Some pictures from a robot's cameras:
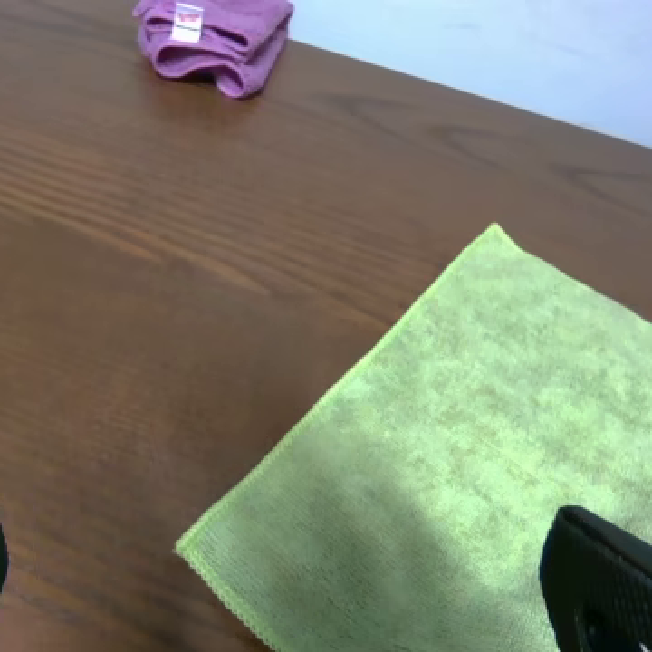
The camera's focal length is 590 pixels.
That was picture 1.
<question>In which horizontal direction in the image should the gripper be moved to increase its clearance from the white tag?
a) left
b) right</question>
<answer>b) right</answer>
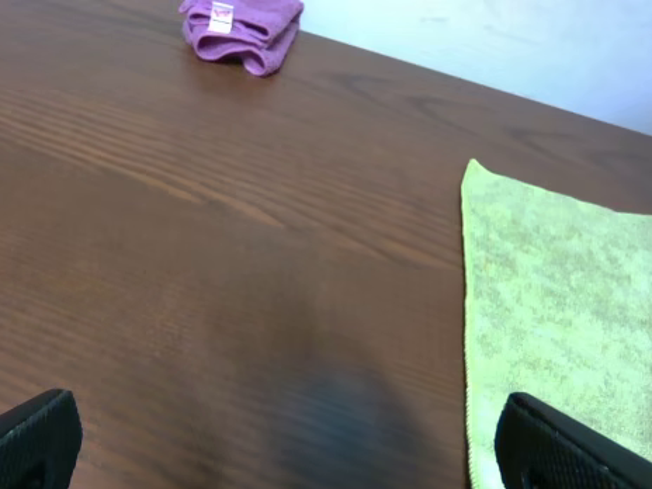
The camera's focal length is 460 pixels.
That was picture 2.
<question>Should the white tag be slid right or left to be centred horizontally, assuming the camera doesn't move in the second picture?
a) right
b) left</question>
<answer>a) right</answer>
